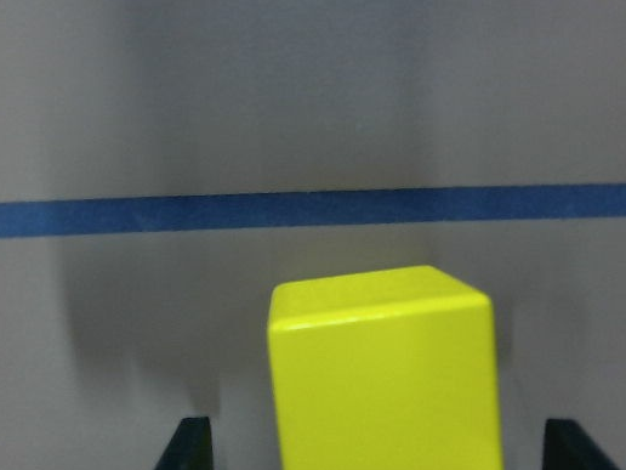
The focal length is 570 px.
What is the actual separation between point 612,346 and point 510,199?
60 mm

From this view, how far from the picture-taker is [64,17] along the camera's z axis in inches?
6.32

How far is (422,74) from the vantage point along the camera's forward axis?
16.7 centimetres

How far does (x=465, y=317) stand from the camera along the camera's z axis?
0.123 meters

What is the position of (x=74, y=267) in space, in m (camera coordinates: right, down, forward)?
(-0.070, 0.010, 0.169)

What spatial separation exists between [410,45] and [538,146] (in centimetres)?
4.9

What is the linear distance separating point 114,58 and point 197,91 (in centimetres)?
2.4

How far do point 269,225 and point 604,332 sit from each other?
0.112 metres

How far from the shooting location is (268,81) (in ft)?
0.541

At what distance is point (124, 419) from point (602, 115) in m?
0.173

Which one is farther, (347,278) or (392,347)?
(347,278)

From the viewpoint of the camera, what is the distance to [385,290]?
0.140m

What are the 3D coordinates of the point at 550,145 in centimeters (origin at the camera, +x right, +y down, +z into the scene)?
(7.2, -2.7, 17.1)

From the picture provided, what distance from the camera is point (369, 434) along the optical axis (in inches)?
4.92

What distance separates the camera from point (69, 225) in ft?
0.548

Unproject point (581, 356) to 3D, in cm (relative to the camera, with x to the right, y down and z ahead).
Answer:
(8.6, 3.9, 17.9)

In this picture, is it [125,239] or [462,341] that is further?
[125,239]

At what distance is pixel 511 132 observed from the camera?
170 mm

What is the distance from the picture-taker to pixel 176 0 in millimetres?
162

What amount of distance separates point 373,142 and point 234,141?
0.041m

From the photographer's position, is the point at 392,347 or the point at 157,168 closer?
the point at 392,347
